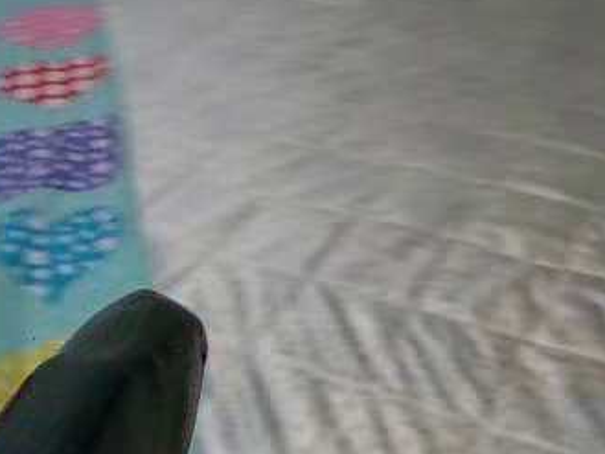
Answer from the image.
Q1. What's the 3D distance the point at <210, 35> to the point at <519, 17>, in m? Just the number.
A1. 0.436

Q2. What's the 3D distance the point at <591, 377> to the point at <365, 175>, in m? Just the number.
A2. 0.325

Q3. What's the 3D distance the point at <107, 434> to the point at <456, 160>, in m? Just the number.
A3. 0.741

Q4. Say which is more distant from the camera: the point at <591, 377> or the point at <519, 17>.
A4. point at <519, 17>

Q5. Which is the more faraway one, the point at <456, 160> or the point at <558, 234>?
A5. point at <456, 160>

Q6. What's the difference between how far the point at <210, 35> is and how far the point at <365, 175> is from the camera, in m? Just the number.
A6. 0.287

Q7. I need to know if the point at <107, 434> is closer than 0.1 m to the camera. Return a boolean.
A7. True

